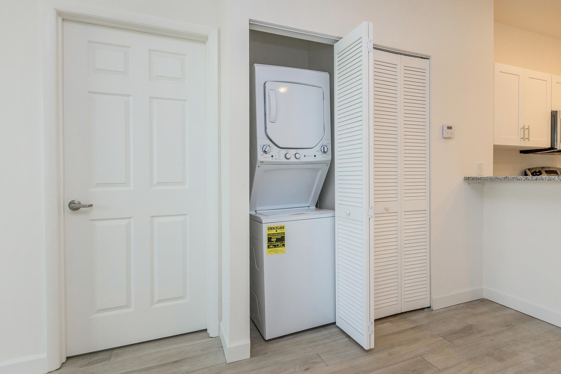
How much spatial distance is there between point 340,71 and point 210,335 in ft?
6.75

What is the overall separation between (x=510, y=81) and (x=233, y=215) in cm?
287

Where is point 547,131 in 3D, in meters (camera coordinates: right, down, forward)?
(2.75, -0.57, 2.96)

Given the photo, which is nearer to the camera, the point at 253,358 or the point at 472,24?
the point at 253,358

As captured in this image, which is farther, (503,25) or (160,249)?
(503,25)

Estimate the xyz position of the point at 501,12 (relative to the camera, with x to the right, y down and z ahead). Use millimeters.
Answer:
(2329, -1846, 3031)

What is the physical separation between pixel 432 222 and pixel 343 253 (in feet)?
2.99

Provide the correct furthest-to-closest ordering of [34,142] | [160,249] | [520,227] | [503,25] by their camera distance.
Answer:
1. [503,25]
2. [520,227]
3. [160,249]
4. [34,142]

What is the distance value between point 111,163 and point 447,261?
2692 millimetres

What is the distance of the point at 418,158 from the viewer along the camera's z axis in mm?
2330

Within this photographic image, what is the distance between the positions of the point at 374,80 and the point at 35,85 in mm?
2158

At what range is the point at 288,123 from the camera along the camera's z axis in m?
2.07

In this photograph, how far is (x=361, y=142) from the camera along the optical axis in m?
1.79

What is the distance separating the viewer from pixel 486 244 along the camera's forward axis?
2.61 meters

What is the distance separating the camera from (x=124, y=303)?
73.5 inches

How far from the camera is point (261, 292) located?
195cm

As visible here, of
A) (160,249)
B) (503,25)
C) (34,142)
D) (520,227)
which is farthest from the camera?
(503,25)

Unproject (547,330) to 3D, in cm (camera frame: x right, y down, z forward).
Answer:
(190, 103, 205)

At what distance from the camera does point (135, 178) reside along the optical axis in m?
1.88

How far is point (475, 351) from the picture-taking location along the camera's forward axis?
1.81 meters

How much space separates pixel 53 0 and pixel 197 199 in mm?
1392

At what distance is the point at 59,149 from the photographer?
5.54ft

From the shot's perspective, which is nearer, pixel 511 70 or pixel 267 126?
pixel 267 126
